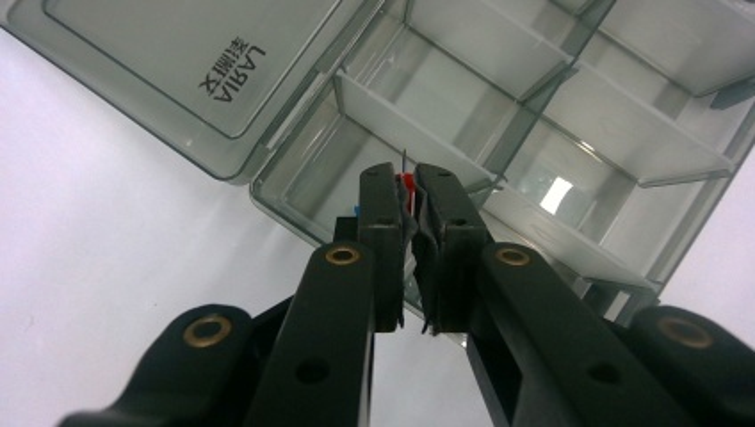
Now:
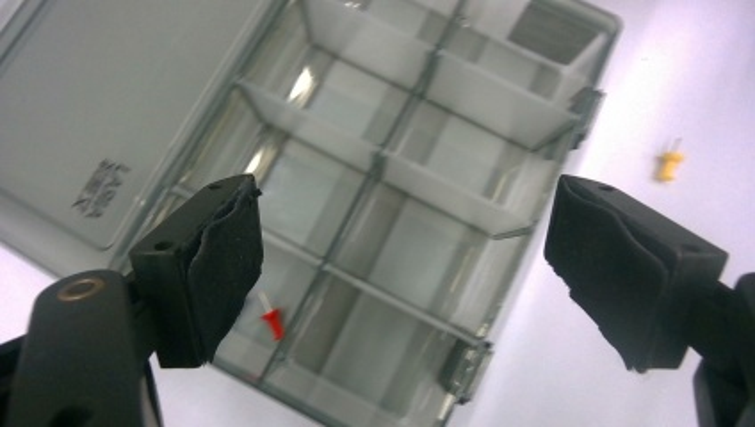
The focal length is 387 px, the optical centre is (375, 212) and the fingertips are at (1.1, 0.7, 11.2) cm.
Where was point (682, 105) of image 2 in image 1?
out of view
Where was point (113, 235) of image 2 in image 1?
[245, 123]
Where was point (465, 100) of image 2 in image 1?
[629, 32]
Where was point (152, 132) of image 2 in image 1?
[289, 15]
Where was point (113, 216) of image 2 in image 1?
[246, 102]
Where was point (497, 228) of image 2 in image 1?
[658, 172]
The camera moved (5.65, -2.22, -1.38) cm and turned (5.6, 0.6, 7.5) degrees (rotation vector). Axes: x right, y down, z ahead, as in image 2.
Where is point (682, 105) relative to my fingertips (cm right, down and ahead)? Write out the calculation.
Same point in image 1: out of view, so can't triangulate
Depth by eye ≈ 20.0 cm
Right of the camera ≈ 16.1 cm
Down from the camera ≈ -5.6 cm
Offset = (right, down, depth) − fingertips = (16.1, -5.6, 20.0) − (1.1, 0.7, 11.2) = (15.0, -6.3, 8.8) cm
Between the fingers? no
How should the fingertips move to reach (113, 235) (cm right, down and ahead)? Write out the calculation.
Same point in image 1: (245, 123)
Lens distortion: small
Corrected for the turn = (245, 123) rotated by (-5.6, -0.6, -7.5) degrees = (235, 179)
Shift in x = 235 − 113 = 122 px
Pixels from centre = 235 − 375 = -140 px
Depth = (focal length × move right − pixels from centre × move ahead) / shift = (387 × 5.65 − (-140) × (-1.38)) / 122 = (2186.55 − 193.2) / 122 = 1993.35 / 122 = 16.3 cm
Right of the camera ≈ -11.2 cm
Down from the camera ≈ 1.0 cm
Offset = (right, down, depth) − fingertips = (-11.2, 1.0, 16.3) − (1.1, 0.7, 11.2) = (-12.3, 0.3, 5.1) cm
Between the fingers? no
